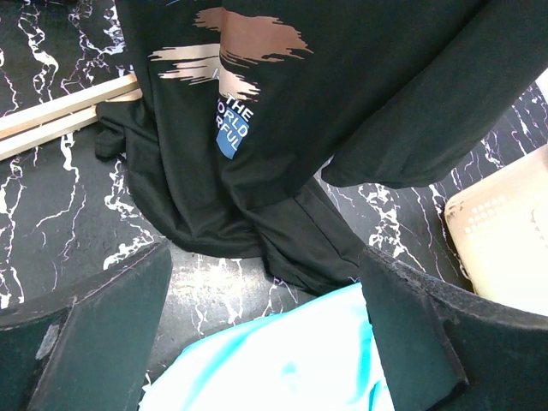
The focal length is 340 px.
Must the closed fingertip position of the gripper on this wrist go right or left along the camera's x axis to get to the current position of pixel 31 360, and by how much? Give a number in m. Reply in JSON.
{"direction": "left", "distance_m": 0.043}

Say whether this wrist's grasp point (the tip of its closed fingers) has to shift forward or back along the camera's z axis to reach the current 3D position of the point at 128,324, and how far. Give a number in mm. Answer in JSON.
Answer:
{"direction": "back", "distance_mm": 46}

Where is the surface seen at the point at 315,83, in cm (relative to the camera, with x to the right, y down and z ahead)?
(3.9, -10.2, 27.4)

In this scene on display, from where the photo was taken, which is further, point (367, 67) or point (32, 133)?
point (32, 133)

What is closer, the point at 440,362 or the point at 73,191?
the point at 440,362

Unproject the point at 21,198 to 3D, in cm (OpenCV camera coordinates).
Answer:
(-24.9, -0.9, 33.6)

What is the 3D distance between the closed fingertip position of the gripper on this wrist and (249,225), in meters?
0.230

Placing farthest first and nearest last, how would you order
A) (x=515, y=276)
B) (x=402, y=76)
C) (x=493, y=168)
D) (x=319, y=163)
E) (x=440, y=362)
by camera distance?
1. (x=493, y=168)
2. (x=515, y=276)
3. (x=319, y=163)
4. (x=402, y=76)
5. (x=440, y=362)

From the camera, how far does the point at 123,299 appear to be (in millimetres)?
100

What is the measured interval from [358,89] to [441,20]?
7.0 cm

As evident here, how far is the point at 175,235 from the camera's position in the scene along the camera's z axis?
0.352 meters

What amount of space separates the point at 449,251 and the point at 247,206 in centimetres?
30.8

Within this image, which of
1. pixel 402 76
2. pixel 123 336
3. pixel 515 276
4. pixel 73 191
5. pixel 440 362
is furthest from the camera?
pixel 515 276

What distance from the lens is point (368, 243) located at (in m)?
0.441

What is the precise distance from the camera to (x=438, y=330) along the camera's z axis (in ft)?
0.257

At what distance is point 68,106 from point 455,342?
1.276 ft

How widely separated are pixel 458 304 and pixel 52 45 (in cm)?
50.5

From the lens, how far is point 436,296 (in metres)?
0.085

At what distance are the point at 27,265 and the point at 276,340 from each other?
0.247 meters

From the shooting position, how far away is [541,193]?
355 millimetres

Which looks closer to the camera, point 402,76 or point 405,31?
point 405,31

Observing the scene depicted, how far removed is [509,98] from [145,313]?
22.8 centimetres

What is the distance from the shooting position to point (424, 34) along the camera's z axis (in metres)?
0.202

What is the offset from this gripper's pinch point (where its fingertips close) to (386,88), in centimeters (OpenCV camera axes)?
(8.7, -10.4, 8.9)

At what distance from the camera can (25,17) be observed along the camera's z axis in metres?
0.412

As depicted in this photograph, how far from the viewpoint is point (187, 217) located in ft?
1.158

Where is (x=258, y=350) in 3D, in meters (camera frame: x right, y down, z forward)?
(-0.009, 0.130, 0.304)
